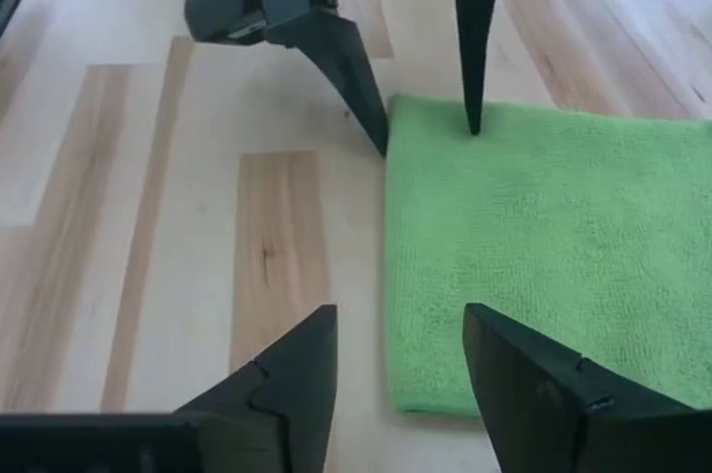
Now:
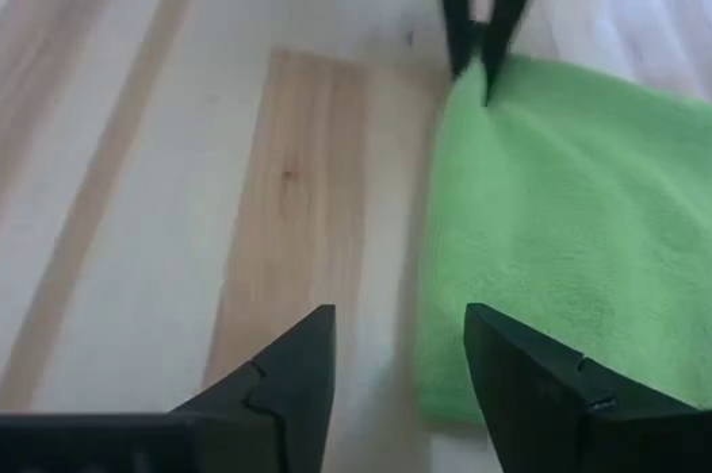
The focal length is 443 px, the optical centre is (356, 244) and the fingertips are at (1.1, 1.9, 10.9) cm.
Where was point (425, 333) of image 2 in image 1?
[391, 355]
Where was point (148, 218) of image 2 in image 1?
[170, 308]
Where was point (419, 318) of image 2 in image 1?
[384, 344]
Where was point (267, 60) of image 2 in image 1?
[237, 166]
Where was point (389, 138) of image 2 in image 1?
[342, 208]
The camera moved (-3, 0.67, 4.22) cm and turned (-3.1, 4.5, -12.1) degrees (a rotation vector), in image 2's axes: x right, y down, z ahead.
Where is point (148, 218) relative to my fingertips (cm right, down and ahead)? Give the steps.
Same point in image 1: (170, 308)
Lens distortion: small
With the camera's turn undone = (170, 308) rotated by (3.1, -4.5, 12.1) degrees = (121, 240)
Shift in x = 121 − 148 = -27 px
Pixels from centre = 121 − 356 = -235 px
Depth = (focal length × move right − pixels from centre × move ahead) / shift = (443 × (-3) − (-235) × 4.22) / (-27) = (-1329 − (-991.7)) / (-27) = -337.3 / (-27) = 12.5 cm
Right of the camera = (x − centre x) × depth / focal length = (148 − 356) × 12.5 / 443 = -5.9 cm
Down from the camera = (y − centre y) × depth / focal length = (218 − 244) × 12.5 / 443 = -0.7 cm
From the fingertips = (right, down, depth) − fingertips = (-5.9, -0.7, 12.5) − (1.1, 1.9, 10.9) = (-7.0, -2.6, 1.6) cm
If I closed now, would that point be between the fingertips? no
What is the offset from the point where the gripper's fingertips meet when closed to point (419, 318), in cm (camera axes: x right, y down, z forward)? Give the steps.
Same point in image 1: (384, 344)
Lens distortion: small
With the camera's turn undone = (384, 344) rotated by (3.1, -4.5, 12.1) degrees = (330, 319)
Shift in x = 330 − 419 = -89 px
Pixels from centre = 330 − 356 = -26 px
Depth = (focal length × move right − pixels from centre × move ahead) / shift = (443 × (-3) − (-26) × 4.22) / (-89) = (-1329 − (-109.72)) / (-89) = -1219.28 / (-89) = 13.7 cm
Right of the camera = (x − centre x) × depth / focal length = (419 − 356) × 13.7 / 443 = 1.9 cm
Down from the camera = (y − centre y) × depth / focal length = (318 − 244) × 13.7 / 443 = 2.3 cm
From the fingertips = (right, down, depth) − fingertips = (1.9, 2.3, 13.7) − (1.1, 1.9, 10.9) = (0.8, 0.4, 2.8) cm
If I closed now, would that point be between the fingertips? no
